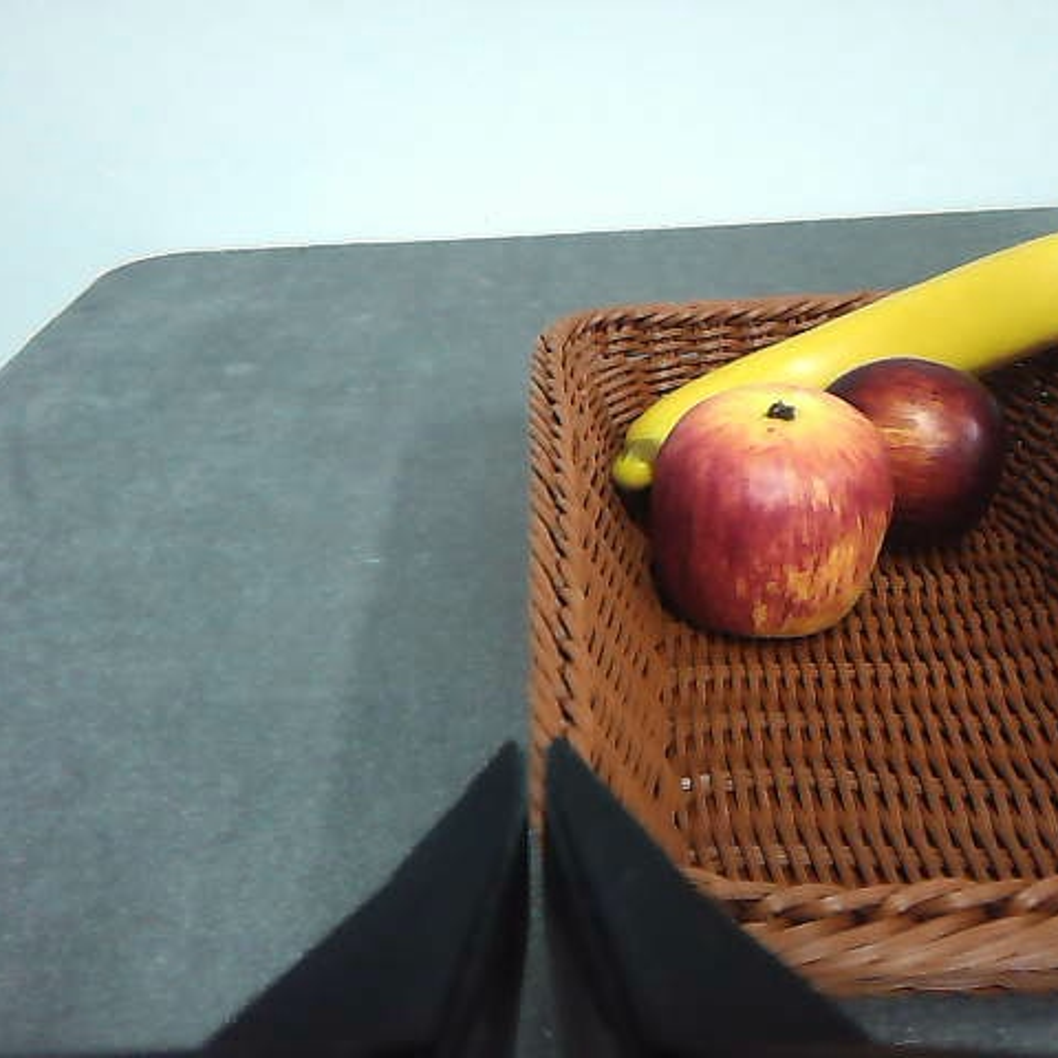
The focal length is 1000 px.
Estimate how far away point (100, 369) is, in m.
0.528
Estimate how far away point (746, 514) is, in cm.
27.4
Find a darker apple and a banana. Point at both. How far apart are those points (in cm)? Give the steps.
Darker apple: at (937, 437), depth ≈ 30.8 cm
Banana: at (920, 333), depth ≈ 34.4 cm
Gap across the image ≈ 4.0 cm
Depth gap = 34.4 - 30.8 = 3.6 cm
Distance = √(gap across the image² + depth gap²) = √(4.0² + 3.6²) = 5.4 cm
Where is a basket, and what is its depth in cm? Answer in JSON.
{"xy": [1050, 728], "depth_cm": 27.5}
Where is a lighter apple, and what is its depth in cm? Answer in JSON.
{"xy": [770, 510], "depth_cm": 27.1}
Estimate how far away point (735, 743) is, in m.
0.274
